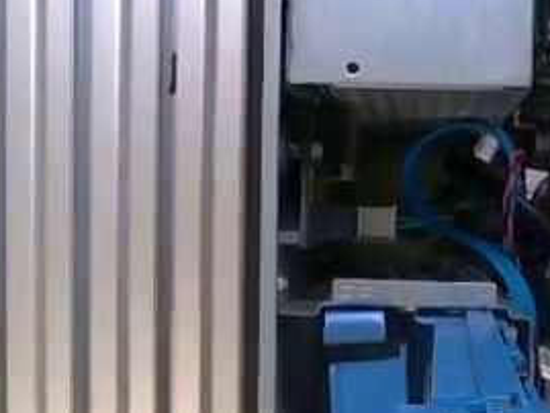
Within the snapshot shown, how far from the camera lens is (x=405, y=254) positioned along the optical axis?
0.902 ft

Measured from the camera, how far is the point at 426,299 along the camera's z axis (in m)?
0.213

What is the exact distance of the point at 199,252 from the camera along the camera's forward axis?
1.270ft

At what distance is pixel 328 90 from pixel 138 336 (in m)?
0.211

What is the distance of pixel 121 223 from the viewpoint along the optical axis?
15.49 inches

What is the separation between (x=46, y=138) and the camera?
40.0cm

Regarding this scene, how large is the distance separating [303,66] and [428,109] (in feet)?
0.159

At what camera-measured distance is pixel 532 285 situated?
257 millimetres

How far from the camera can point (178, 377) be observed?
1.273ft

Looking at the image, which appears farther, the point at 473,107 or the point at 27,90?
the point at 27,90

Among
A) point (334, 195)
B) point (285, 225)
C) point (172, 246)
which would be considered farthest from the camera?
point (172, 246)

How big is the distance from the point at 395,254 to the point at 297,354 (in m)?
0.060

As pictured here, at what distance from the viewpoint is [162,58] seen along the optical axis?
39.2 cm

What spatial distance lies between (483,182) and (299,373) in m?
0.097

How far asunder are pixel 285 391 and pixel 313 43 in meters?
0.097

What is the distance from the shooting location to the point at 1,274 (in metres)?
0.402

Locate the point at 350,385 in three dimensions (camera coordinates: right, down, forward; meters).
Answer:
(0.020, 0.048, 0.215)

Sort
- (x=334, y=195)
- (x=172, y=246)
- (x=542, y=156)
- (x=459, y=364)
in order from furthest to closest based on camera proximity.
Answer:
(x=172, y=246)
(x=542, y=156)
(x=334, y=195)
(x=459, y=364)

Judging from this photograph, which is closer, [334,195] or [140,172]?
[334,195]

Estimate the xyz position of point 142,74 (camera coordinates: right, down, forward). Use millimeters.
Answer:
(-60, -61, 393)

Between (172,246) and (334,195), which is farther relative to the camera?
(172,246)

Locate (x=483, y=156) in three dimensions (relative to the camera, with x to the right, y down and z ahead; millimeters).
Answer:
(73, -18, 277)

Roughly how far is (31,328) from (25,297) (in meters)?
0.015
